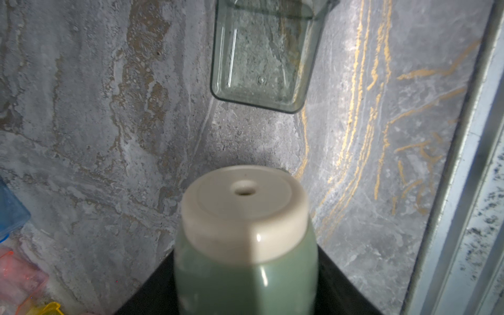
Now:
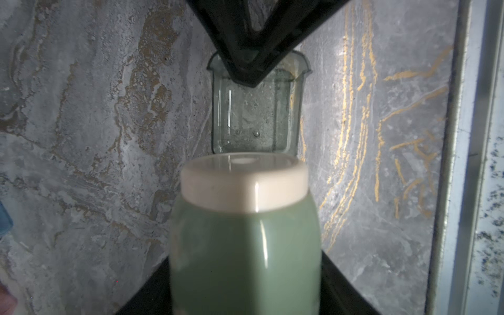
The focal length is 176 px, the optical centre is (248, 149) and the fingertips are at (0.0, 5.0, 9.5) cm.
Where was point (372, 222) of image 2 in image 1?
[369, 217]
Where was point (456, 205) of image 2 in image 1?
[452, 204]
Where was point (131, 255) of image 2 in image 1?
[144, 242]
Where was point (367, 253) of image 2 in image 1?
[361, 243]
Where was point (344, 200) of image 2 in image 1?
[343, 198]
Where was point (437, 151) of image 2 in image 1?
[442, 153]
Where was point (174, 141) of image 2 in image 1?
[175, 141]
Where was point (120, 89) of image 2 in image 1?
[113, 87]
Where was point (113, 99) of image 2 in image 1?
[107, 98]
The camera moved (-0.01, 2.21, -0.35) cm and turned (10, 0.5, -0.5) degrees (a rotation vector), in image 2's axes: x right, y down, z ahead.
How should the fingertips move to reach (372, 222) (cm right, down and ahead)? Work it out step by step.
Match in image 1: (369, 217)
Lens distortion: small
With the camera's turn undone = (369, 217) rotated by (-10, -0.5, 0.5) degrees = (377, 256)
Shift in y = 256 - 222 = 34 px
Pixels from centre = 256 - 149 = 107 px
Depth = (focal length * move down - pixels from centre * move ahead) / shift = (176 * 2.21 - 107 * (-0.35)) / 34 = (388.96 - (-37.45)) / 34 = 426.41 / 34 = 12.5 cm
Right of the camera ≈ 8.8 cm
Down from the camera ≈ 4.9 cm
From the fingertips = (right, down, depth) - fingertips = (8.8, 4.9, 12.5) - (0.0, 5.0, 9.5) = (8.8, -0.1, 3.0) cm
Between the fingers? no
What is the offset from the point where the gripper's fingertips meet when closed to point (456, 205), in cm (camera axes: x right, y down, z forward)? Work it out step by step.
Match in image 1: (452, 204)
Lens distortion: small
With the camera's turn undone = (452, 204) rotated by (-10, -0.5, 0.5) degrees = (463, 241)
Shift in y = 241 - 205 = 36 px
Pixels from centre = 241 - 149 = 92 px
Depth = (focal length * move down - pixels from centre * move ahead) / shift = (176 * 2.21 - 92 * (-0.35)) / 36 = (388.96 - (-32.2)) / 36 = 421.16 / 36 = 11.7 cm
Right of the camera ≈ 13.8 cm
Down from the camera ≈ 3.5 cm
From the fingertips = (right, down, depth) - fingertips = (13.8, 3.5, 11.7) - (0.0, 5.0, 9.5) = (13.8, -1.5, 2.2) cm
Between the fingers? no
